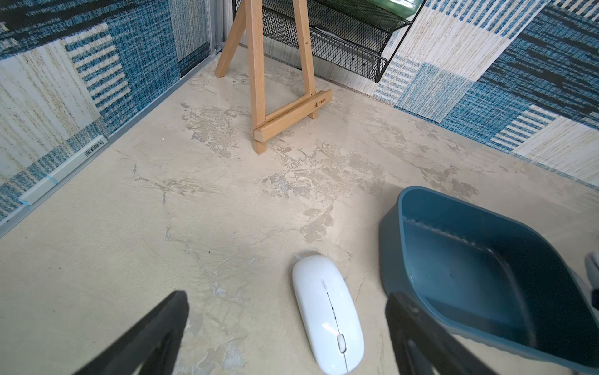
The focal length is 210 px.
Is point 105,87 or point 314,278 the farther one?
point 105,87

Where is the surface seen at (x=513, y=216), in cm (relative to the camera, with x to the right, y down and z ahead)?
(43.7, 6.2, 40.8)

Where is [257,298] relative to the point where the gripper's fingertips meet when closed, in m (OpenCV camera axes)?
(-0.036, 0.072, 0.139)

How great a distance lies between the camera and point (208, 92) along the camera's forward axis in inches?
16.05

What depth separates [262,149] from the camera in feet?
1.148

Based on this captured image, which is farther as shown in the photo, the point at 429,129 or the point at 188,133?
the point at 429,129

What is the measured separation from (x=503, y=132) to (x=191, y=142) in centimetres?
74.0

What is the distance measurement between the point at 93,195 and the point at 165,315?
26.7cm

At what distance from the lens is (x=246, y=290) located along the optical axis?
23.7cm

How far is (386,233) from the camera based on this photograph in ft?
0.946

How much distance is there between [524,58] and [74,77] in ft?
2.632

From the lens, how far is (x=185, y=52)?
47.6 centimetres

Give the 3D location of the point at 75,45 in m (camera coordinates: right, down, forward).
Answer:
(-0.278, -0.166, 0.272)

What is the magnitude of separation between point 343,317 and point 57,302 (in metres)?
0.274

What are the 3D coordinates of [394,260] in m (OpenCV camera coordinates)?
(0.126, 0.088, 0.252)

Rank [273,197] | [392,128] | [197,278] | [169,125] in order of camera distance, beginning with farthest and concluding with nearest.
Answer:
[392,128] → [169,125] → [273,197] → [197,278]

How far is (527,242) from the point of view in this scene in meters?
0.300

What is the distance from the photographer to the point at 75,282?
206mm

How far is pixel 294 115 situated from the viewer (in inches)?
13.51

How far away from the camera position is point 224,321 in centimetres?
21.7

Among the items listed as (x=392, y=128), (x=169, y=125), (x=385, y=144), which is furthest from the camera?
(x=392, y=128)

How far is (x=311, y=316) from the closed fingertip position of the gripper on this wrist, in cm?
14.6

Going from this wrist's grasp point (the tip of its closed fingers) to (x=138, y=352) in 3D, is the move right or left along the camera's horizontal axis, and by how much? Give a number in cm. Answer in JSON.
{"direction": "left", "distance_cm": 4.5}

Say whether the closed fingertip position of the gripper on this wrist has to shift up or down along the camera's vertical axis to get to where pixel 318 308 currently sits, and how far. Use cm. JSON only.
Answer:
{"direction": "down", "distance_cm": 7.3}

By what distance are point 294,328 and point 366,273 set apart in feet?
0.380

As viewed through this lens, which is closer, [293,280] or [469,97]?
[293,280]

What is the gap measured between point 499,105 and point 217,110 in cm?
64.8
